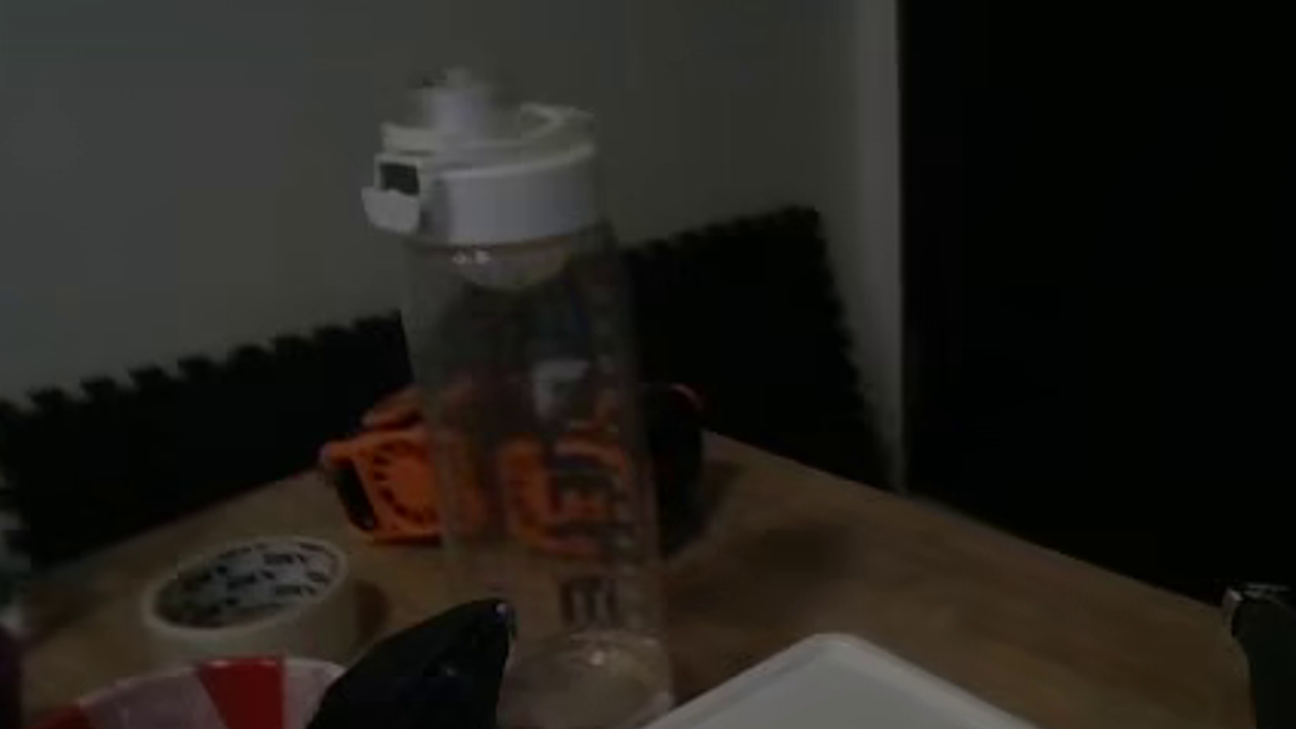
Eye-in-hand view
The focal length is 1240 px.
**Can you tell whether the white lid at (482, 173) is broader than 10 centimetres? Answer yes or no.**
no

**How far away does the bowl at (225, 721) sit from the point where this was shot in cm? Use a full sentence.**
From the viewpoint of this photo, the bowl at (225, 721) is 44.4 centimetres away.

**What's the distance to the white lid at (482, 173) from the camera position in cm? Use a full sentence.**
The estimated depth of the white lid at (482, 173) from the camera is 38.1 centimetres.

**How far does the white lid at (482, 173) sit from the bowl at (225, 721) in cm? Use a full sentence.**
In the real scene, the bowl at (225, 721) and the white lid at (482, 173) are separated by 22.2 centimetres, point to point.

